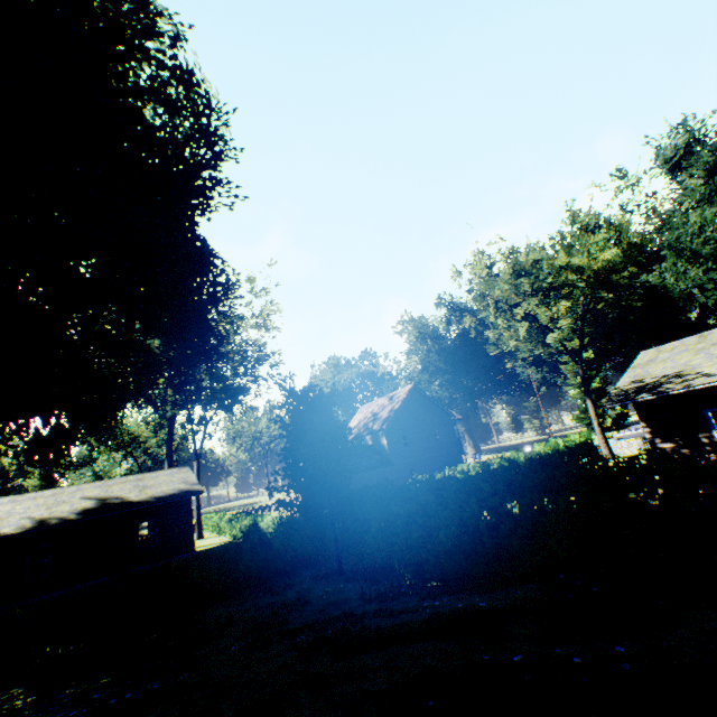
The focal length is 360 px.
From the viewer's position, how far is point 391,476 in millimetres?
35875

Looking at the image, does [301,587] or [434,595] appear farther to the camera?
[301,587]

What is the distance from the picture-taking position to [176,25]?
43.7 ft

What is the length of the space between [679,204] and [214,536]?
239 ft

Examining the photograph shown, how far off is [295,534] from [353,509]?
401 cm

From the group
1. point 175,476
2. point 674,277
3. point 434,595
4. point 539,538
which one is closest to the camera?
point 539,538

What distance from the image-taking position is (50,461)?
1936cm

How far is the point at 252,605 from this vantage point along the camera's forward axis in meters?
13.7

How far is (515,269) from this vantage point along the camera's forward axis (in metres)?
30.5

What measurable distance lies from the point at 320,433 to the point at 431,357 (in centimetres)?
6498

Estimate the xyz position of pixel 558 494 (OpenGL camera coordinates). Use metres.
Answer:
(4.59, -3.12, -8.23)

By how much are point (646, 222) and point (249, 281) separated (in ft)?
114

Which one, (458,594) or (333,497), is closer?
(458,594)

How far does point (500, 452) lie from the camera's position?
244ft

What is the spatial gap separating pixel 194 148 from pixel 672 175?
6139 cm

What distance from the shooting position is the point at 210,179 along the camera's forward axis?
36.1ft

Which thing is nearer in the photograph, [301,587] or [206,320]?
[301,587]

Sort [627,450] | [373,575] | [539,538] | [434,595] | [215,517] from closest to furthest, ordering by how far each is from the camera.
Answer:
[539,538] → [434,595] → [373,575] → [627,450] → [215,517]

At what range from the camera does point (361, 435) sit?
40344mm

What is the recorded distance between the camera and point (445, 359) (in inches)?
3088

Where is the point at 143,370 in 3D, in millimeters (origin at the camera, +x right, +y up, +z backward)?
(-14138, -775, -23625)

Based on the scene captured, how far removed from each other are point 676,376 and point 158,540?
1098 inches

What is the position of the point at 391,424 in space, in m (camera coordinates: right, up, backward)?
(3.51, -6.96, -38.06)
